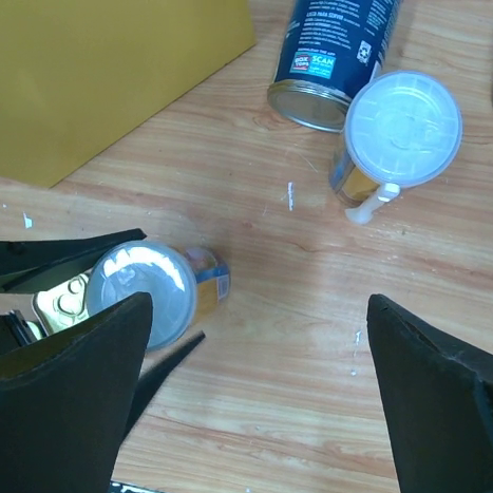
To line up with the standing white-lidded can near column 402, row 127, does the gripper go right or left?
right

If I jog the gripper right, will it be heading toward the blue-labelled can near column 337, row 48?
yes

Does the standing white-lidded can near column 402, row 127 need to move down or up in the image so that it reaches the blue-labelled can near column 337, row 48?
up

